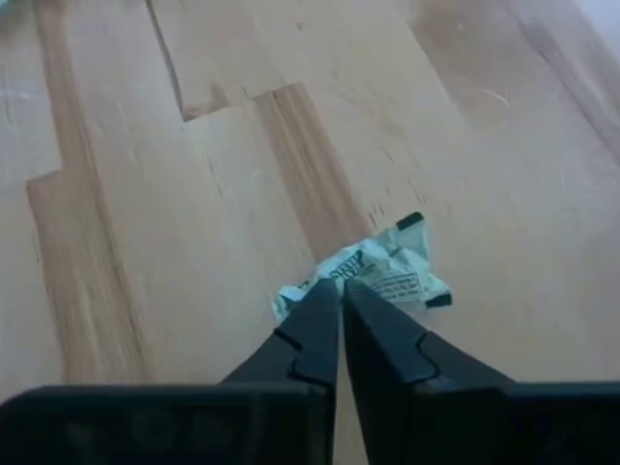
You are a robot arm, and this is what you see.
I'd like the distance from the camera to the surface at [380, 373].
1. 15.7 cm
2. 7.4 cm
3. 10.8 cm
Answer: 2
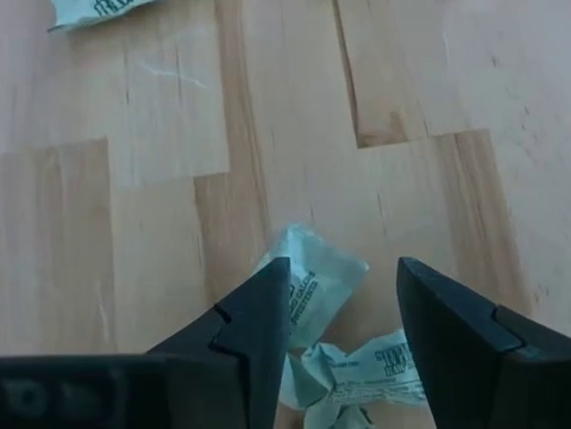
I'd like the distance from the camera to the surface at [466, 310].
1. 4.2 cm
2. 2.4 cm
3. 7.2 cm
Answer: 3
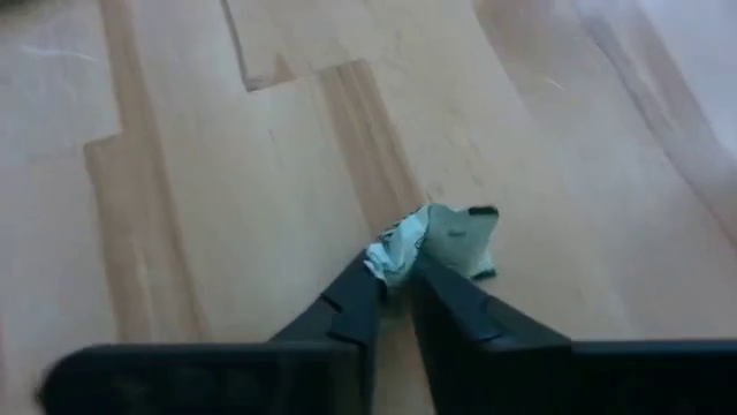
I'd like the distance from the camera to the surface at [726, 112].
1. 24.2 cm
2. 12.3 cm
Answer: 2
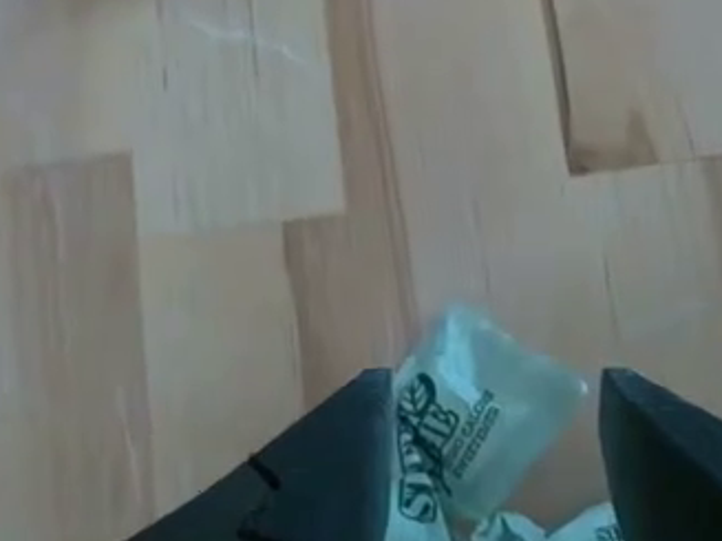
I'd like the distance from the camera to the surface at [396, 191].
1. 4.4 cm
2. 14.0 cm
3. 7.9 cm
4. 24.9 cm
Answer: 2
